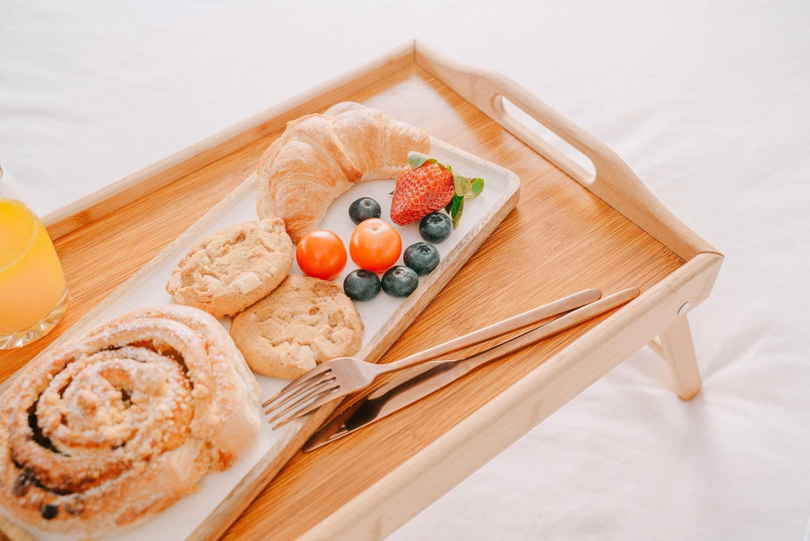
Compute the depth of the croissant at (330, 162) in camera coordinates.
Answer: around 0.591m
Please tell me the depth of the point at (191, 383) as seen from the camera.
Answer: around 0.487m
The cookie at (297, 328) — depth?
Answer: around 0.534m
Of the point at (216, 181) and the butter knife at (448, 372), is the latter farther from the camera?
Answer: no
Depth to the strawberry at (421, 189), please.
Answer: around 0.566m
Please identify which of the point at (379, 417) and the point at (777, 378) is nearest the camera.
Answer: the point at (379, 417)
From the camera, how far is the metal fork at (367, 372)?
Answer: around 0.521m
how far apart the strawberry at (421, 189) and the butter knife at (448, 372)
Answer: around 0.107m
